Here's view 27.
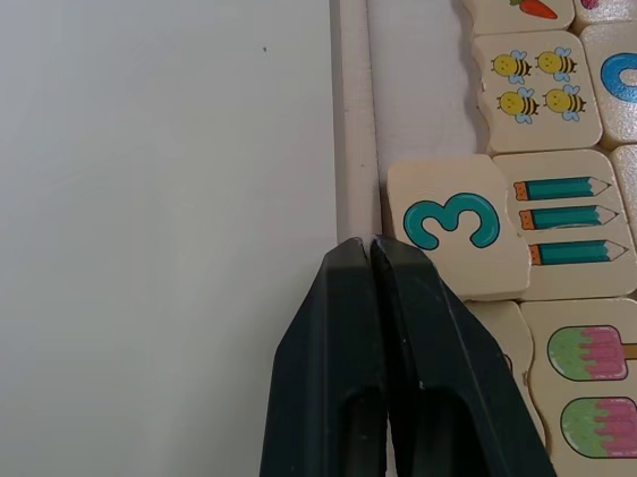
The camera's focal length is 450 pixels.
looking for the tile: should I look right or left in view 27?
Right.
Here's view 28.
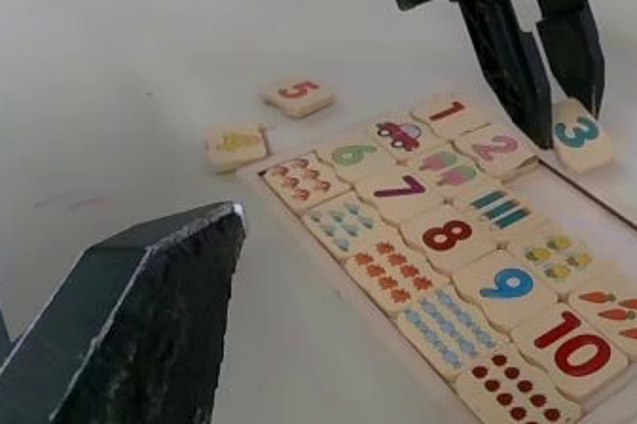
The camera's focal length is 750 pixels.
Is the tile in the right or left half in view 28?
Right.
